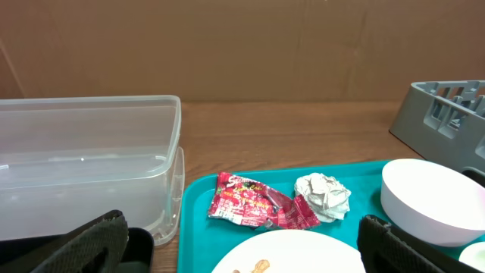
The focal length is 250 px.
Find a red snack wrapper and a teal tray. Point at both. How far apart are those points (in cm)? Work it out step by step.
Red snack wrapper: at (250, 204), depth: about 30.3 cm
Teal tray: at (211, 236), depth: about 28.2 cm
Difference in the image plane: about 5.5 cm
Depth difference = 30.3 - 28.2 = 2.1 cm
Total distance = sqrt(difference in the image plane^2 + depth difference^2) = sqrt(5.5^2 + 2.1^2) = 5.9 cm
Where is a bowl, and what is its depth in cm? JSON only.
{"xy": [432, 197], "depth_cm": 28.3}
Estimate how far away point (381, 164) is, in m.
0.393
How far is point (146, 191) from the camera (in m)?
0.227
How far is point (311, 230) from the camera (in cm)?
29.2
